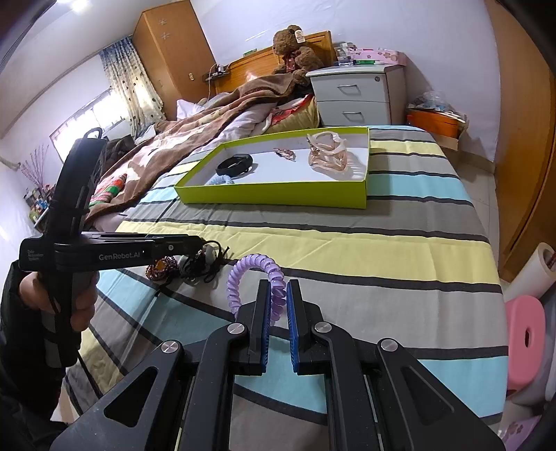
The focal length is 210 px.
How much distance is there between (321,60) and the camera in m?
0.991

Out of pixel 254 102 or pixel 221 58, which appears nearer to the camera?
pixel 254 102

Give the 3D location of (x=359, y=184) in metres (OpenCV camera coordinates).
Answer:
(0.076, -0.044, 0.183)

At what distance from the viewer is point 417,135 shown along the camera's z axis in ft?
0.919

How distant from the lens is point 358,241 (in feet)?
0.583

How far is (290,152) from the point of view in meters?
0.322

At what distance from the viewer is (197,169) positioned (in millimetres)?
346

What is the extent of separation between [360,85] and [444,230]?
0.892 metres

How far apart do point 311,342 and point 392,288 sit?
96 millimetres

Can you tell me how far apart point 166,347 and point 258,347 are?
35mm

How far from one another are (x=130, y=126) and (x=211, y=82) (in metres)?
1.212

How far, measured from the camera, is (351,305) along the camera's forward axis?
14.1 centimetres

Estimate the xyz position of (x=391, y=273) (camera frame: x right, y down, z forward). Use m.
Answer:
(0.089, 0.031, 0.147)

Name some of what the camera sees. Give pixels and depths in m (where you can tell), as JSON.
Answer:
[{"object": "brown blanket", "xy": [195, 121], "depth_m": 1.253}, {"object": "purple coil hair tie", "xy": [250, 274]}, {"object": "teddy bear", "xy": [295, 49]}]

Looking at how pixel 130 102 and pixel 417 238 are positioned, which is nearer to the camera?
pixel 417 238

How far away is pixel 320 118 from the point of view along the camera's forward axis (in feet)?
3.275

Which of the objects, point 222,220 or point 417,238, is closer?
point 417,238

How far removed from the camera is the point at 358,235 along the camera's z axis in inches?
7.18
